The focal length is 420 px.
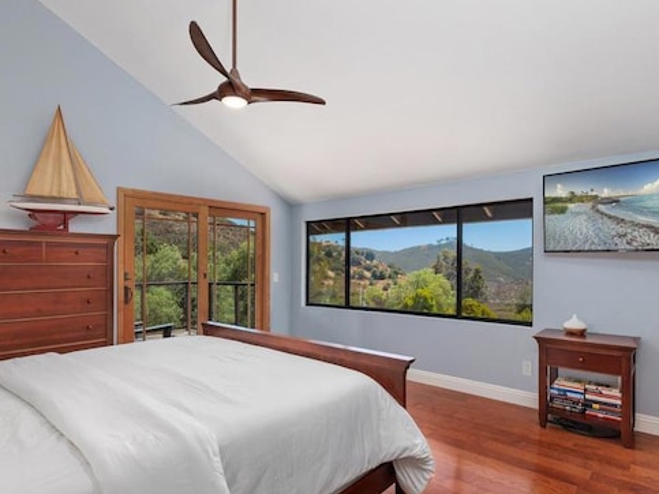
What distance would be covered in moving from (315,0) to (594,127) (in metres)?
2.05

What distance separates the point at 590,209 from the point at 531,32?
4.77ft

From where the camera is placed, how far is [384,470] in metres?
1.97

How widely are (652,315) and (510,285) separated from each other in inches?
43.5

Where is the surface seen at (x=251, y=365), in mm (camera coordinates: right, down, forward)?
(-401, 618, 2190)

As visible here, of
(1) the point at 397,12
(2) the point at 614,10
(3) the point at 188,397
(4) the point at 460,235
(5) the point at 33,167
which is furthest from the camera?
(4) the point at 460,235

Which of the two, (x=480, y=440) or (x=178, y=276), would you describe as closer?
(x=480, y=440)

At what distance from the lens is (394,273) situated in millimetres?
4702

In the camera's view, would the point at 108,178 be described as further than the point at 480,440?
Yes

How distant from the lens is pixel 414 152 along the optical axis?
3.74 m

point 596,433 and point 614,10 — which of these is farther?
point 596,433

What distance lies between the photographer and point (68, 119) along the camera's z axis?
366cm

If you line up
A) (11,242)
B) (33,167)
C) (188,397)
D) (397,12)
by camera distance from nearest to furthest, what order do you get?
(188,397), (397,12), (11,242), (33,167)

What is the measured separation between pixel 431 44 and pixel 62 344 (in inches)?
130

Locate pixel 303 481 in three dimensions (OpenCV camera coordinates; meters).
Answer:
(-0.09, 0.87, 1.53)

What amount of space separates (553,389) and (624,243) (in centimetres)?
119

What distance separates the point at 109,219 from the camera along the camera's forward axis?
3844mm

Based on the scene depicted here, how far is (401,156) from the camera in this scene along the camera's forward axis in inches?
152

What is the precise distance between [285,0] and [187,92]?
5.26 ft

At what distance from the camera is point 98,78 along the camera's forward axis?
12.6 feet

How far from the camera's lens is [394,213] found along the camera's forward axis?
4.60m

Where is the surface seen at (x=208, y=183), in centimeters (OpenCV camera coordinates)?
(-128, -67, 455)

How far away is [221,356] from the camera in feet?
7.81
